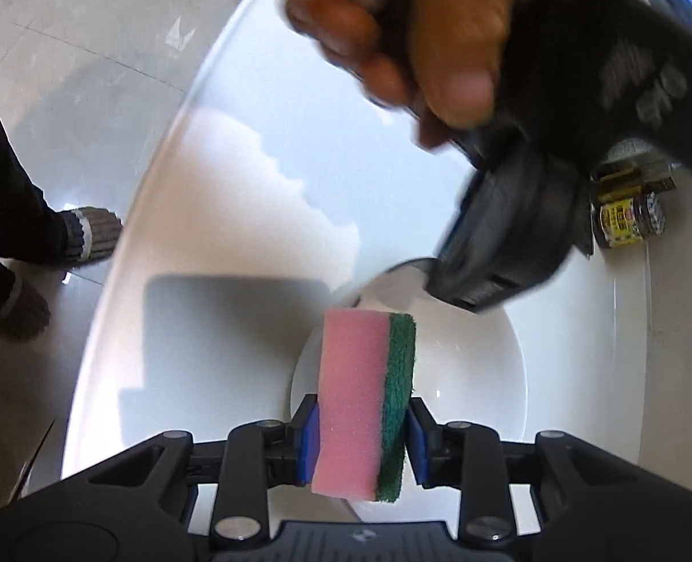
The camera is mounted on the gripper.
Operator: What is the depth value of the spot at 372,412 in centimetres?
Robot: 12.0 cm
Operator: What is the depth value of the spot at 173,72 in centimetres?
Robot: 107.6 cm
Operator: What is the depth value of the spot at 595,393 in centimetres?
Robot: 47.6 cm
Operator: What is the depth value of the spot at 572,47 in centimetres?
Robot: 7.5 cm
Operator: What is the depth value of the spot at 303,475 in centimetres?
Robot: 9.3 cm
Operator: What is the depth value of the spot at 228,194 in centimetres?
Robot: 25.4 cm
